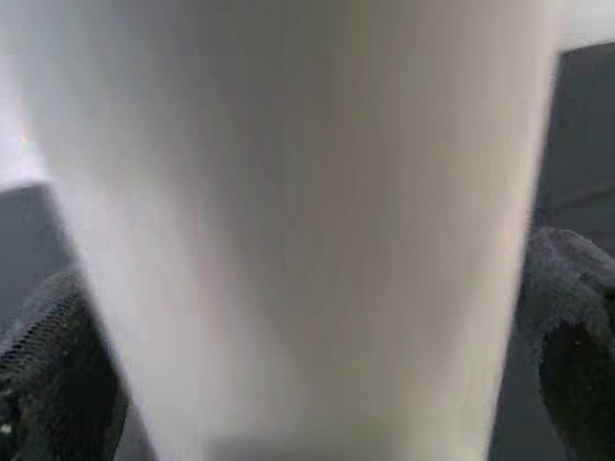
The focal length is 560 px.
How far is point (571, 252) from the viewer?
0.266 ft

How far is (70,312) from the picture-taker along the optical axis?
7.1cm

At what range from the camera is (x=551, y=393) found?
8.1 cm

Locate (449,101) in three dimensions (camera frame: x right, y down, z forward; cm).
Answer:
(1.3, -1.1, 4.9)

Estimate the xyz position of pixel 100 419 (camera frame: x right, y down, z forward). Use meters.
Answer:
(-0.028, 0.025, 0.074)

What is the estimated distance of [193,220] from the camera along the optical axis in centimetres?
5.0

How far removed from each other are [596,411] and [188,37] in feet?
0.214

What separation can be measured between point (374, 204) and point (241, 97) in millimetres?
16

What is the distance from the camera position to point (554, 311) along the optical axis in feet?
0.258

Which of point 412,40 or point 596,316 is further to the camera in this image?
point 596,316

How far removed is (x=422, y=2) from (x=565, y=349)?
0.055 metres

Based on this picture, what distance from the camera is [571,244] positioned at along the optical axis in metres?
0.083

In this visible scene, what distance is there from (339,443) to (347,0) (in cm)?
4.7

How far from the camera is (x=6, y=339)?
6.8 cm

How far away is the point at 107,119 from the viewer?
0.046m

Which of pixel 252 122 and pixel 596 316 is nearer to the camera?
pixel 252 122

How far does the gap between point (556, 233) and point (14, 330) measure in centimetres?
7.9

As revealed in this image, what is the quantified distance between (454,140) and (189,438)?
45mm

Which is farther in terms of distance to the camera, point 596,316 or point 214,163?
point 596,316

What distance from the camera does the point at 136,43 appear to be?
41 millimetres

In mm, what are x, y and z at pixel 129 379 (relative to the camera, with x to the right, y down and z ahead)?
(-23, 19, 70)
